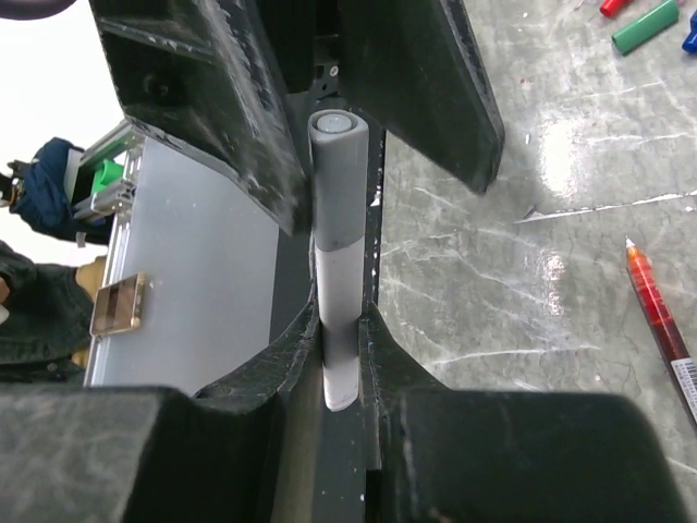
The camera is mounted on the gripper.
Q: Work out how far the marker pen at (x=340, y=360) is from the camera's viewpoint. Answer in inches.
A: 5.1 inches
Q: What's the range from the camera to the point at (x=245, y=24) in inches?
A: 2.9 inches
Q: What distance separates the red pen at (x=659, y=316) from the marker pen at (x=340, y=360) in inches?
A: 6.5 inches
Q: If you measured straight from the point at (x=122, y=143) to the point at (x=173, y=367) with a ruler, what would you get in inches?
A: 18.2 inches
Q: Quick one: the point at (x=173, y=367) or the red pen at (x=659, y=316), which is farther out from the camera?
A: The point at (x=173, y=367)
